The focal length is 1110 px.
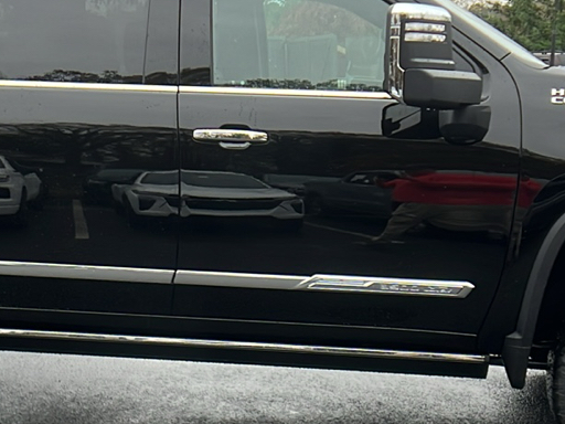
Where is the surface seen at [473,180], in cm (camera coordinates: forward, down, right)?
(400, -11, 67)

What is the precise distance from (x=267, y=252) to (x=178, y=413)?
1305 millimetres

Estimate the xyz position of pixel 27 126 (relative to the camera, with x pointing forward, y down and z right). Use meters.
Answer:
(4.11, -0.32, -0.96)

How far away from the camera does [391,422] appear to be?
498cm

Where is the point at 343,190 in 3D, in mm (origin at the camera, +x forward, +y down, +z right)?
(4009, -73, 213)

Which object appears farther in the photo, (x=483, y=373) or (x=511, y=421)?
(x=511, y=421)

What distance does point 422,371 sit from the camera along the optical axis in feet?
13.5

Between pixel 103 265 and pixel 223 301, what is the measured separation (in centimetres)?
48

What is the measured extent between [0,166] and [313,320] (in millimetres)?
1312

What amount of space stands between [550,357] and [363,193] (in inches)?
39.0

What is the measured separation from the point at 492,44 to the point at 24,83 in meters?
1.73

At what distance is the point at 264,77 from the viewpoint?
414cm

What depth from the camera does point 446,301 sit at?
409 centimetres

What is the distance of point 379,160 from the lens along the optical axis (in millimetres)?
4006

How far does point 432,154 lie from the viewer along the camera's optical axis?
13.1 feet

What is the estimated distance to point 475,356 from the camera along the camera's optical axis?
4140 millimetres

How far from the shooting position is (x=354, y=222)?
4.03 meters

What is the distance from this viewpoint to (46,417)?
4895 mm

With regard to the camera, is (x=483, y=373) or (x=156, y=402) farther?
(x=156, y=402)

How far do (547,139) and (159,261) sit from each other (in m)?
1.45
